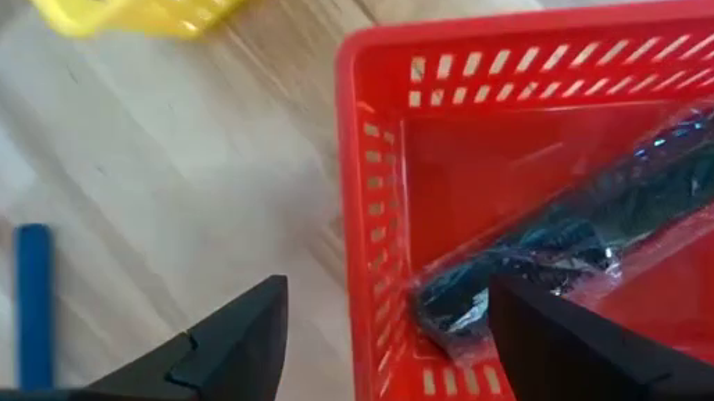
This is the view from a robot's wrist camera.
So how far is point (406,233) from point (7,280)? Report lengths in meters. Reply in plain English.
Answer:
Roughly 0.16m in a straight line.
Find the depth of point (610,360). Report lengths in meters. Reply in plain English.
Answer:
About 0.06m from the camera.
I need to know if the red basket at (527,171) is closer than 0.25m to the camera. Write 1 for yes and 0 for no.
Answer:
1
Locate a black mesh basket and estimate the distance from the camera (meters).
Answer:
No black mesh basket in view, so I can't say.
